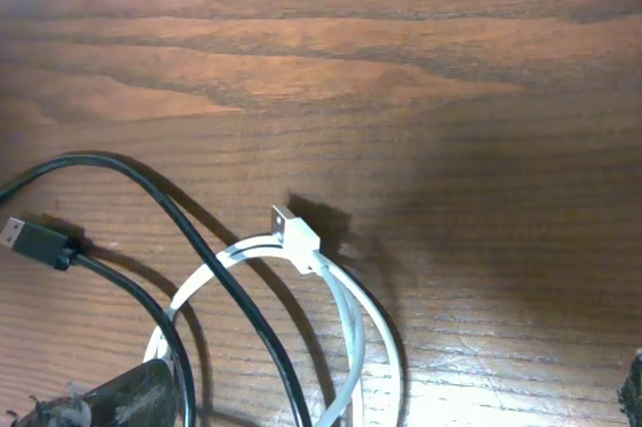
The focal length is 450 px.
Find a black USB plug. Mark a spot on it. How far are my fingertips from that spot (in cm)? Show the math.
Where the fingertips would meet: pixel (389, 411), depth: about 9.5 cm
Black USB plug: pixel (42, 243), depth: about 18.8 cm
Ahead = object depth - fingertip depth = 18.8 - 9.5 = 9.3 cm
Right of the fingertips: about -14.7 cm
Down from the fingertips: about -3.6 cm
Straight-line distance = sqrt(ahead^2 + right^2 + down^2) = sqrt(9.3^2 + (-14.7)^2 + (-3.6)^2) = 17.8 cm
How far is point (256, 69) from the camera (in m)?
0.17
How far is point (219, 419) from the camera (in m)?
0.17
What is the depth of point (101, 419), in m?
0.07
